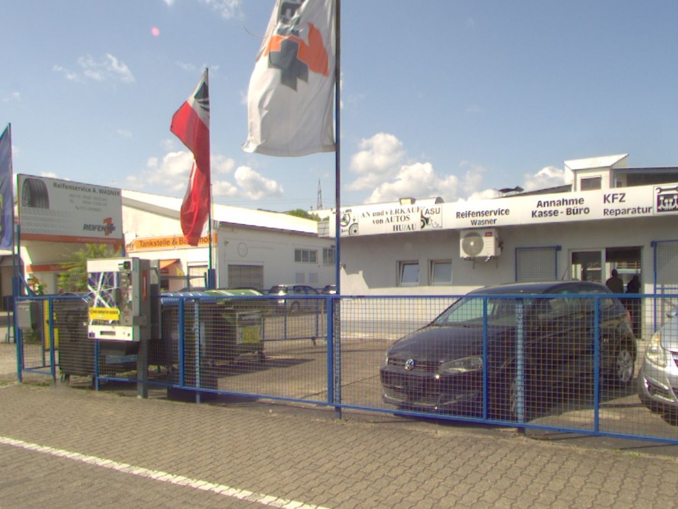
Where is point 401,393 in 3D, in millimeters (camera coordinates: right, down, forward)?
(680, 1450, 6342)

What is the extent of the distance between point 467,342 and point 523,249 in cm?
975

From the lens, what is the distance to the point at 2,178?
17858 millimetres

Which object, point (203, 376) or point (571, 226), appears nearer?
point (203, 376)

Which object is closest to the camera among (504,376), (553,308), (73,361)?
(553,308)

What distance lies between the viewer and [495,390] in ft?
17.5

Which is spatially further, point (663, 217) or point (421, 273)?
point (421, 273)

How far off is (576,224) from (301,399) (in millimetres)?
8886

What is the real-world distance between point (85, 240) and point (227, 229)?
2033cm

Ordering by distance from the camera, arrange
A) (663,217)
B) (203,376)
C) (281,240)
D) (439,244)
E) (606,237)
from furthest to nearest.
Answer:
(281,240) → (439,244) → (606,237) → (663,217) → (203,376)

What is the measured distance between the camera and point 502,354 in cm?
527

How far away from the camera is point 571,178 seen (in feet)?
247

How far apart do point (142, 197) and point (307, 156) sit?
34.2 meters

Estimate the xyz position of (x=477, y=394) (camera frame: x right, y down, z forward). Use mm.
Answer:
(1343, 1299, 5652)

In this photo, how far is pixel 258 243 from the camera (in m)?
32.9

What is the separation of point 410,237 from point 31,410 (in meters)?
11.0

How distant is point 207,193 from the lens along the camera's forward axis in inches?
525

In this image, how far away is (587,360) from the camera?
483 centimetres

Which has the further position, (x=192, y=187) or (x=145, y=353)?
(x=192, y=187)

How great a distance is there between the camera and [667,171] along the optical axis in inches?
2728

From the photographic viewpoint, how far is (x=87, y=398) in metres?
7.71

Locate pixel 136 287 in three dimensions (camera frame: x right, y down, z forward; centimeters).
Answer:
(-256, 41, 763)

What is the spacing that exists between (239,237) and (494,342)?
27.2 metres
